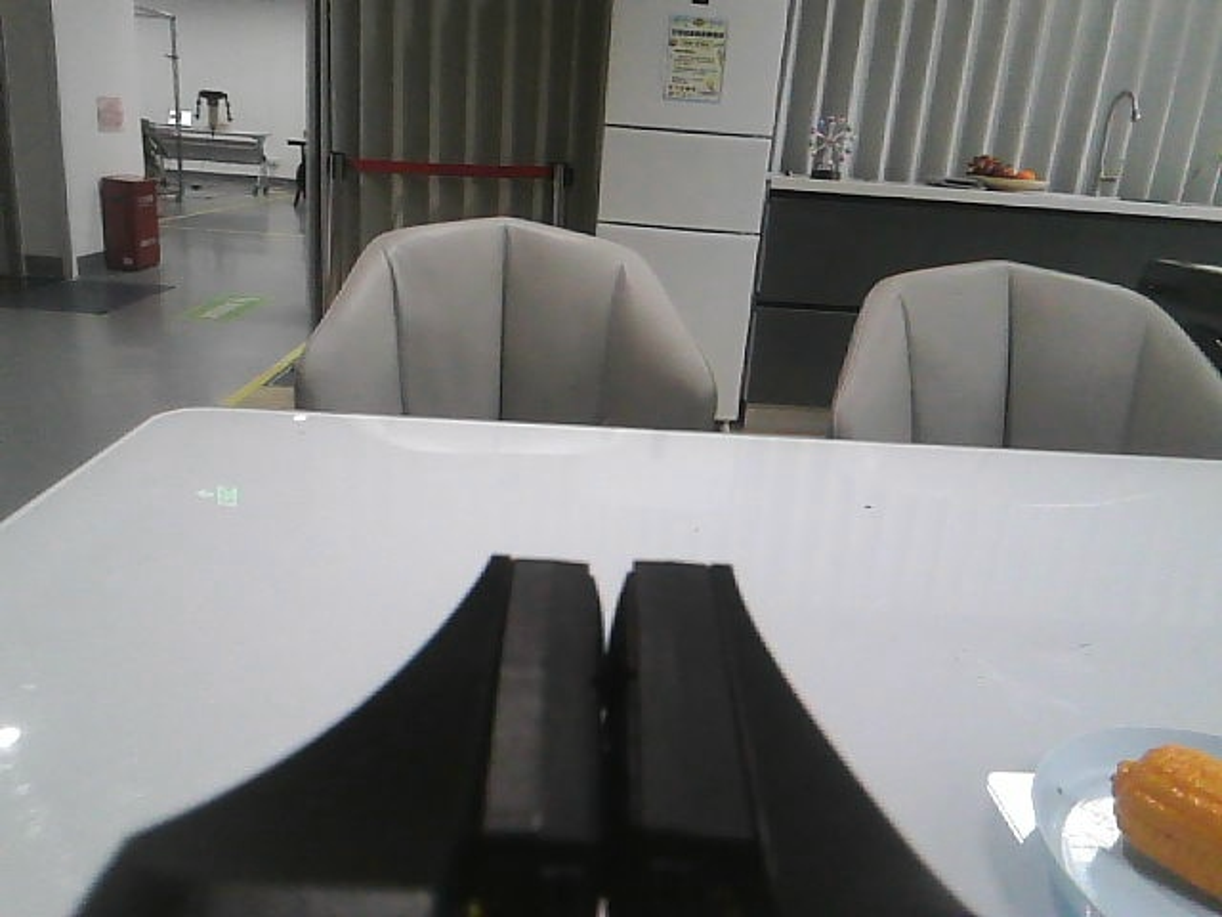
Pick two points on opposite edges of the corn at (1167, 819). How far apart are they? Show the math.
Physical span ≈ 4.9 cm
Edge pixels: (1167, 746), (1167, 868)
Span in the image = 868 - 746 = 122 px
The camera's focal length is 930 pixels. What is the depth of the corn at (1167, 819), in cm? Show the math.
Depth = focal length · physical span / span in the image = 930 · 4.9 / 122 = 37.4 cm
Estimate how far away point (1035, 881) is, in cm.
37.7
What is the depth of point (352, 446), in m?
0.825
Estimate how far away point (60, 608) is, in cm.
52.3
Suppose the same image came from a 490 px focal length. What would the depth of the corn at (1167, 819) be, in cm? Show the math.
Depth = focal length · physical span / span in the image = 490 · 4.9 / 122 = 19.7 cm
